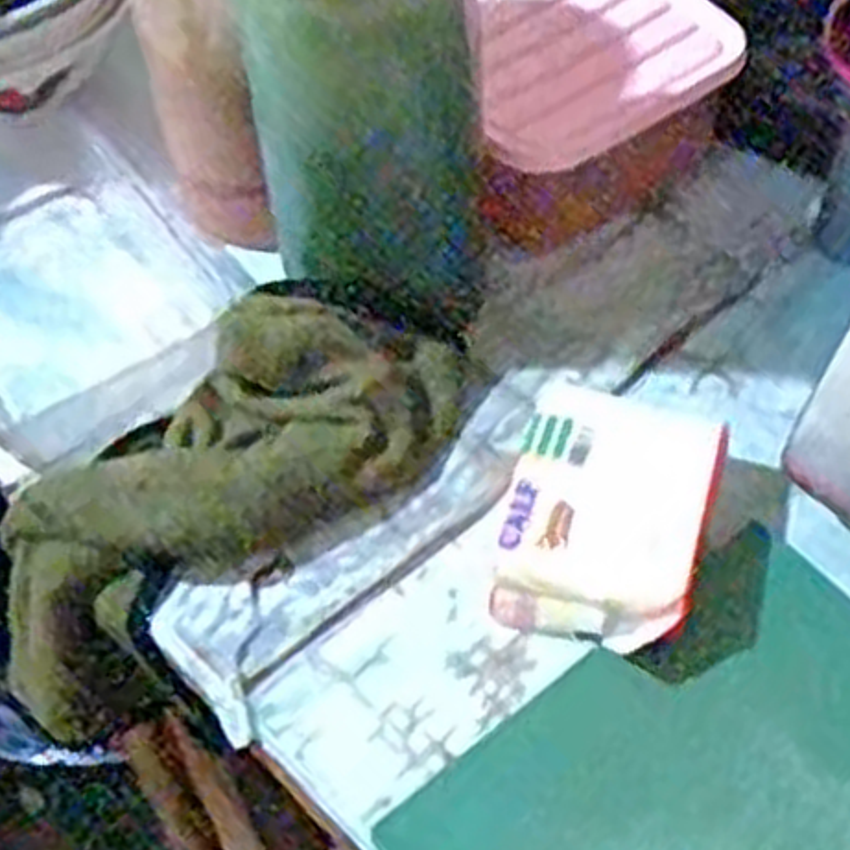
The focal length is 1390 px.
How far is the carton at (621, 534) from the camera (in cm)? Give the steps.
Edges: (629, 399), (571, 638)
True size ≈ 9.2 cm
Size in the image = √((629 − 571)² + (638 − 399)²) = 246 px
Depth = focal length × true size / size in the image = 1390 × 9.2 / 246 = 52.0 cm
